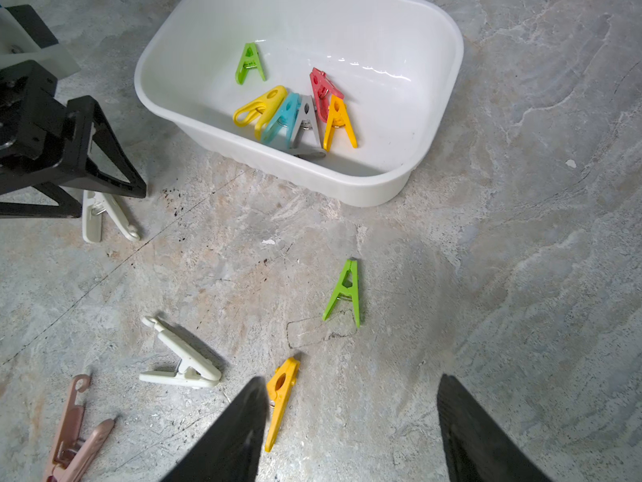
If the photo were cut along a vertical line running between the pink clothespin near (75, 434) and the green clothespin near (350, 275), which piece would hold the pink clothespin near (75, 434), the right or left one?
Left
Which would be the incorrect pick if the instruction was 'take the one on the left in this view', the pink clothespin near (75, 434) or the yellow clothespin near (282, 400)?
The yellow clothespin
